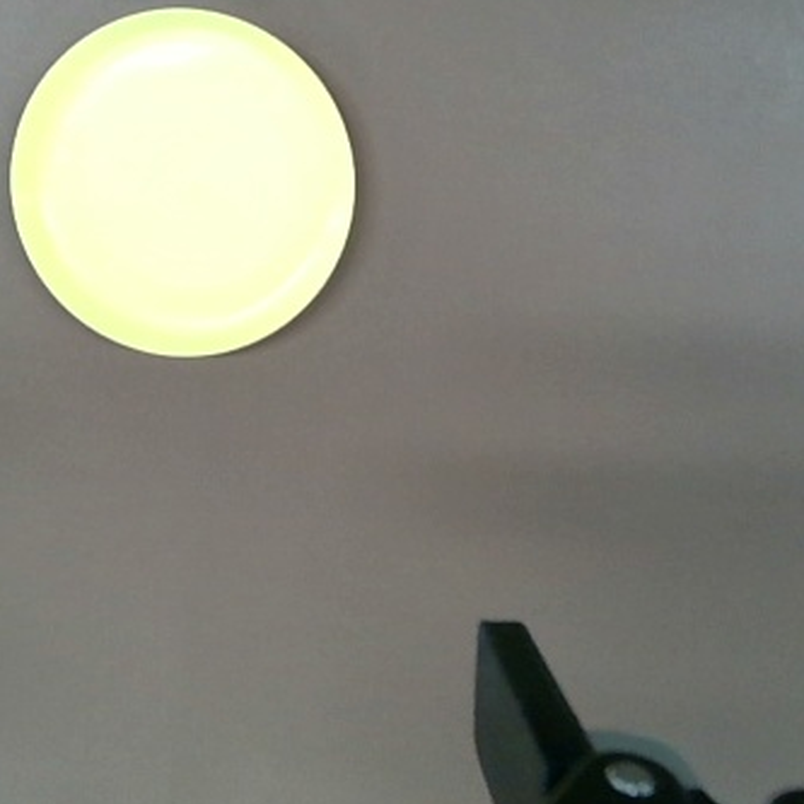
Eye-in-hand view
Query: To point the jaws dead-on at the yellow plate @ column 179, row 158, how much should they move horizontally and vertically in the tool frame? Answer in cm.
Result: 3.7 centimetres to the left, 9.7 centimetres up
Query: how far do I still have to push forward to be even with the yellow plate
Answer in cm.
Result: about 36.0 centimetres
